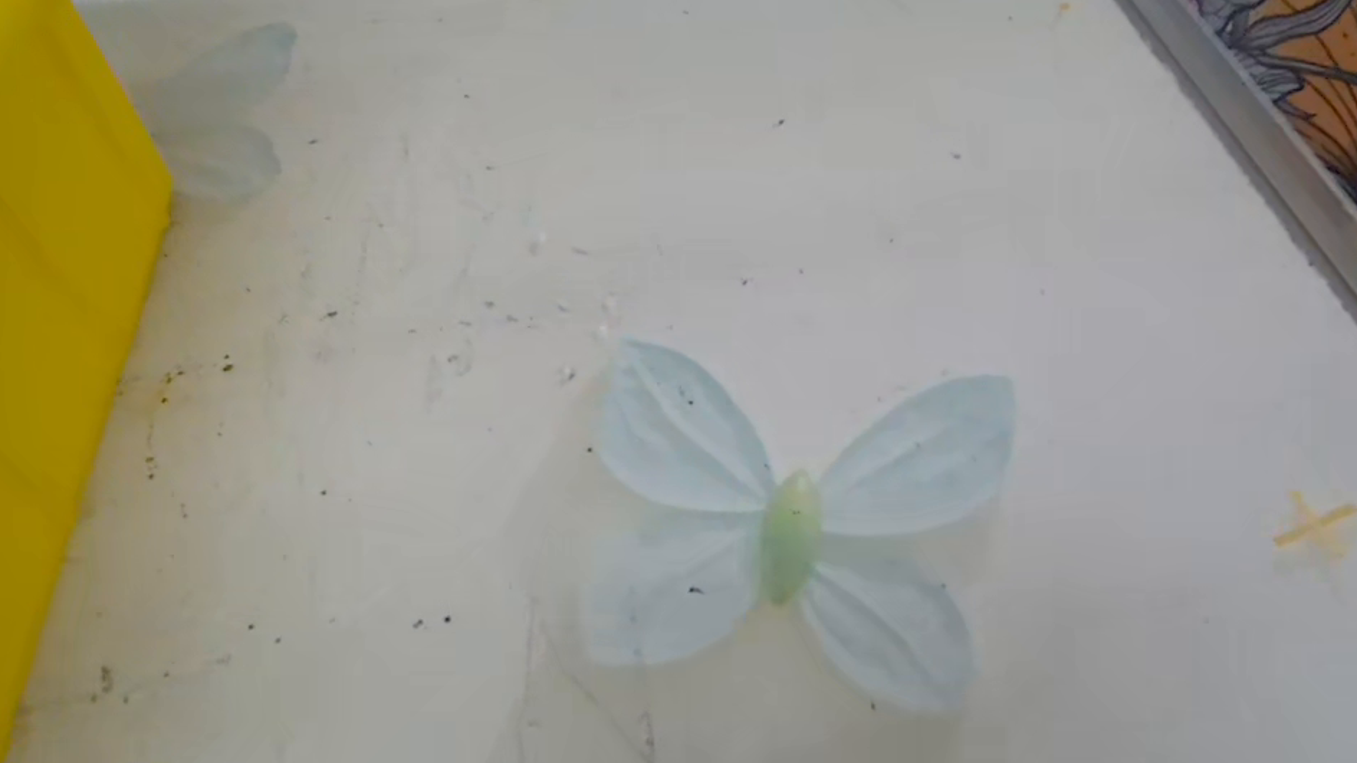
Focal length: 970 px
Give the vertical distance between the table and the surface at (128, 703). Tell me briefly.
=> It's 0.0 in up.
